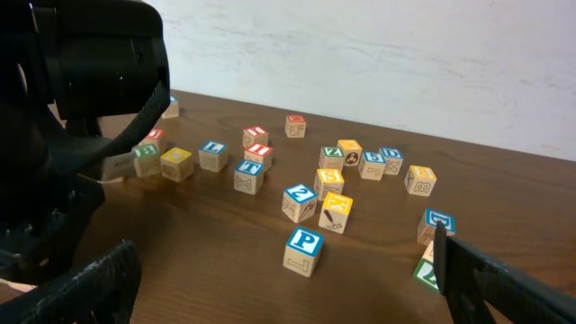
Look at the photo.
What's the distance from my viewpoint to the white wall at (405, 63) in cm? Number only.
53.7
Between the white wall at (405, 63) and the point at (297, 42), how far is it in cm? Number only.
20.5
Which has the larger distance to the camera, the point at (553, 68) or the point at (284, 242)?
point at (553, 68)
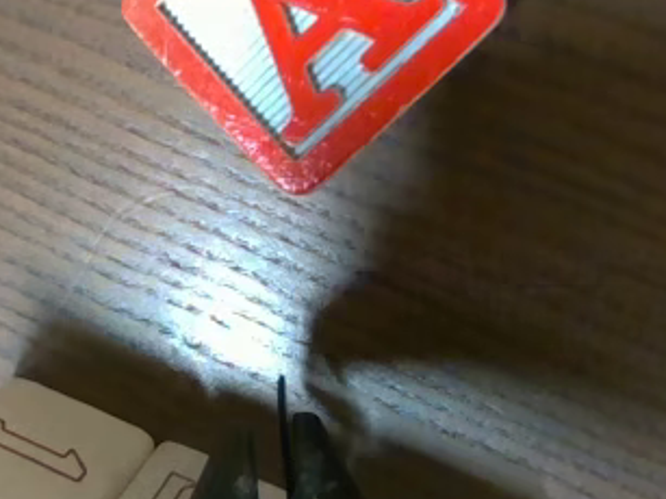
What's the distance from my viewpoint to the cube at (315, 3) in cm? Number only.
7.0
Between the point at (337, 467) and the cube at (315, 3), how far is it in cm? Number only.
4.9
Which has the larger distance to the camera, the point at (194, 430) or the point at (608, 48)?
point at (194, 430)
